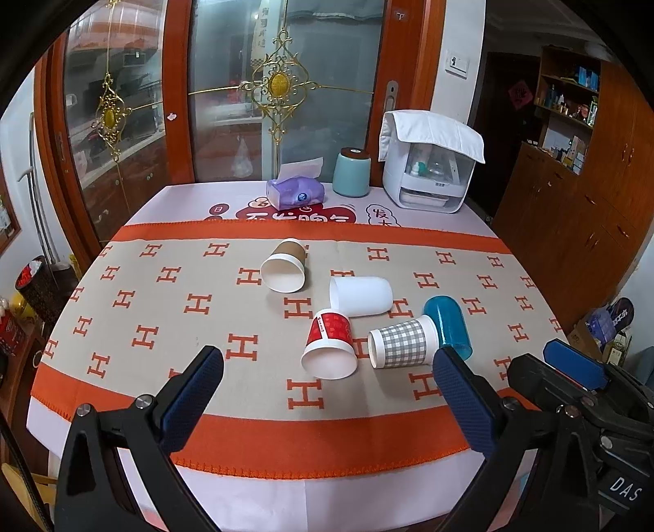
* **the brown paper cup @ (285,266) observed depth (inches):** 16.1
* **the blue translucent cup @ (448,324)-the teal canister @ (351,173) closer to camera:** blue translucent cup
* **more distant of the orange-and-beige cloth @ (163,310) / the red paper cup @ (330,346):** orange-and-beige cloth
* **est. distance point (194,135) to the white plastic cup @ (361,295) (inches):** 30.4
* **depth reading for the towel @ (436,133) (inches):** 21.5
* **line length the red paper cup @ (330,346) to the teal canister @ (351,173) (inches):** 21.9
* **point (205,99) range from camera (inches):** 23.3
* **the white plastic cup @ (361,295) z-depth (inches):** 14.8
